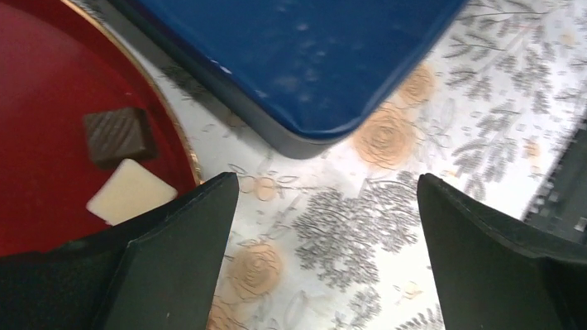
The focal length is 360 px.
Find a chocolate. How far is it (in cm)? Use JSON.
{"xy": [118, 131], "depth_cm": 16.3}
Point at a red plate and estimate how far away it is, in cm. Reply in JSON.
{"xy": [59, 73], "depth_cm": 17.3}
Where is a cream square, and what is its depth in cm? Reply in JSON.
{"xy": [135, 191], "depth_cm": 15.8}
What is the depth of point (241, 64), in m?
0.140
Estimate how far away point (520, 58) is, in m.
0.256
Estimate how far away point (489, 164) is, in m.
0.234
